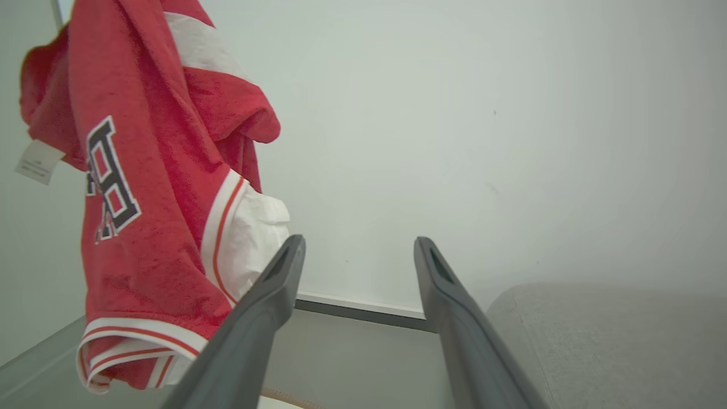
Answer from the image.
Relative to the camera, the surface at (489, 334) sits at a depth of 67 mm.
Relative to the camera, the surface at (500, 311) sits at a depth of 442 mm.
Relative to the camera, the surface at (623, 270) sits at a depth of 628 mm.
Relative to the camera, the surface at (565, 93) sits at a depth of 536 mm.
